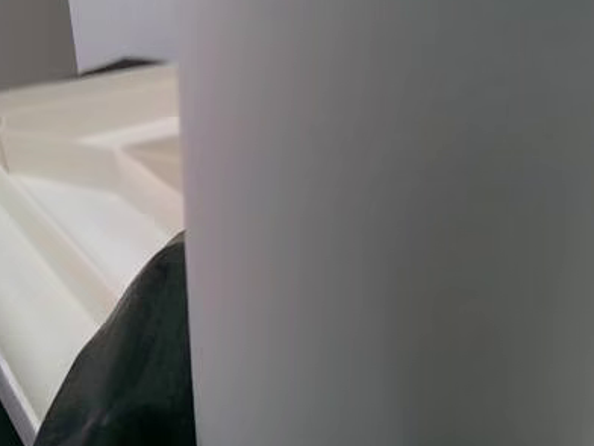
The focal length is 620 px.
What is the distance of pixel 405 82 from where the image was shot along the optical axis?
0.045m

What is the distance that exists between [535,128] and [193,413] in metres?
0.040

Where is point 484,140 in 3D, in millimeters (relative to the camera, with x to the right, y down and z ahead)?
(14, -6, 46)

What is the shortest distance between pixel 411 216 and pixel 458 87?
1.1cm

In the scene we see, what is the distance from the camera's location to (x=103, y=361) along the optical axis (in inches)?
2.49

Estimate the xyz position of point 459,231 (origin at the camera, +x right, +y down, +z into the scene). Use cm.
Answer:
(1.3, 0.1, 5.0)

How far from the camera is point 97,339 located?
0.221 ft

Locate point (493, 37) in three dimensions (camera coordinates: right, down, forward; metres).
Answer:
(0.014, -0.013, 0.043)

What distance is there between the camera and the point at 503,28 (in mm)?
43

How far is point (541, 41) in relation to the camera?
4.3 cm

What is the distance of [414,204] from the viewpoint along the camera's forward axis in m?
0.049

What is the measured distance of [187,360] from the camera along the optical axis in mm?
63

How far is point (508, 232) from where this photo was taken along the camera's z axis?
0.164 feet

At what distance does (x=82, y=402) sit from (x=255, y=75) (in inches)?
1.42

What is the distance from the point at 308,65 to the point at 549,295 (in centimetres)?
2.9

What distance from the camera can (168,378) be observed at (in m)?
0.061
